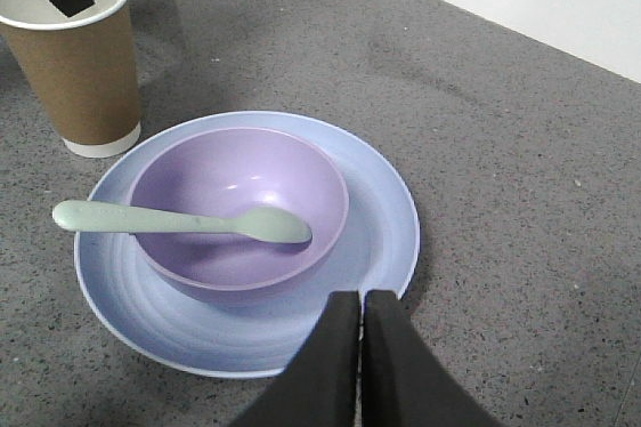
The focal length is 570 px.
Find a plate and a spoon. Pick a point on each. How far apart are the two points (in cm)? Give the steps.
Plate: at (196, 337), depth ≈ 33.1 cm
Spoon: at (272, 225), depth ≈ 36.7 cm
Offset in the image plane ≈ 7.3 cm
Depth offset = 36.7 - 33.1 = 3.6 cm
Straight-line distance = sqrt(offset in the image plane^2 + depth offset^2) = sqrt(7.3^2 + 3.6^2) = 8.1 cm
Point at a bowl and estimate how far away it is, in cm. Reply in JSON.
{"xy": [221, 171], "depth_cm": 40.3}
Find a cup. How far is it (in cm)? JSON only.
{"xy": [74, 59], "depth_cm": 36.5}
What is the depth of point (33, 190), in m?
0.408
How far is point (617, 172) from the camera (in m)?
0.487
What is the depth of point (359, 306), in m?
0.108
